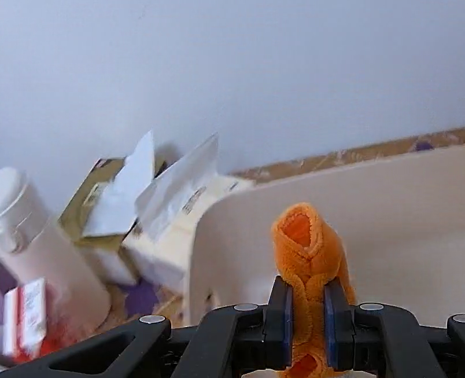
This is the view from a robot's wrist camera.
farther item, the red carton @ (x=26, y=315) vs the spot at pixel (x=303, y=215) ... The red carton @ (x=26, y=315)
the beige plastic tub @ (x=426, y=181) z distance from camera ... 35 centimetres
nearest to cam (the spot at pixel (x=421, y=342)|the white bottle @ (x=38, y=245)) ... The spot at pixel (x=421, y=342)
camera-to-spot at pixel (x=47, y=301) distance ... 30 centimetres
extra camera distance the spot at pixel (x=211, y=10) compared to the spot at pixel (x=205, y=243) ... 11 centimetres
